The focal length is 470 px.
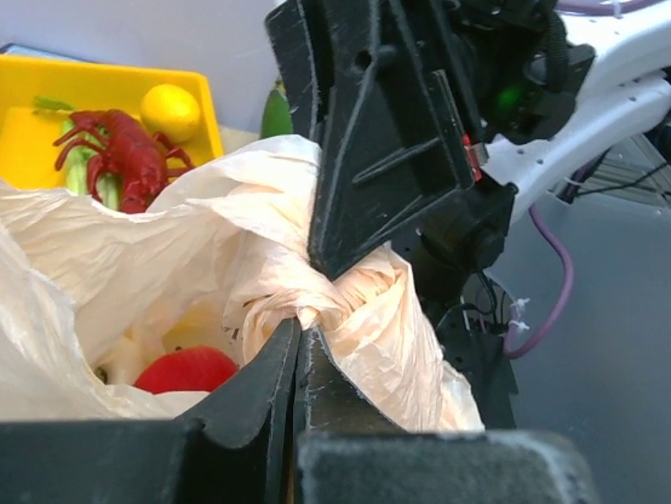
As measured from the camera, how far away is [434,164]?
185mm

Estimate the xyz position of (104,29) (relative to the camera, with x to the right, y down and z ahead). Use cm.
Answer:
(-31.1, -29.9, 62.6)

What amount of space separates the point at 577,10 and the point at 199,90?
16.66 inches

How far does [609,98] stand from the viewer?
0.412 m

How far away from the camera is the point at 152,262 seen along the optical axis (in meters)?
0.171

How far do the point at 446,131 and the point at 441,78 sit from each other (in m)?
0.021

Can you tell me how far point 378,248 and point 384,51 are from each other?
0.071m

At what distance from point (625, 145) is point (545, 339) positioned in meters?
0.643

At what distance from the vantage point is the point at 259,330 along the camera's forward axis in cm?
15.0

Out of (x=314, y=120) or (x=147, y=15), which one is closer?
(x=314, y=120)

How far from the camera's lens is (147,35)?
630mm

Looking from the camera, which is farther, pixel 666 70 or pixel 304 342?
pixel 666 70

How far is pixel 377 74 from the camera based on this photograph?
6.67 inches

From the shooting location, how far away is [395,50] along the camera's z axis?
17.1 centimetres

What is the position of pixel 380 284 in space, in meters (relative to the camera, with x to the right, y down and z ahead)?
(0.015, 0.011, 0.158)

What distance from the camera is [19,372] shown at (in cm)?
14.4

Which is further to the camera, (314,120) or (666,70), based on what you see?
(666,70)

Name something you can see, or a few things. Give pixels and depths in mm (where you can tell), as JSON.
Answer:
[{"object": "yellow fruit", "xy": [171, 112], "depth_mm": 545}, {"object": "red apple", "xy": [187, 370]}]
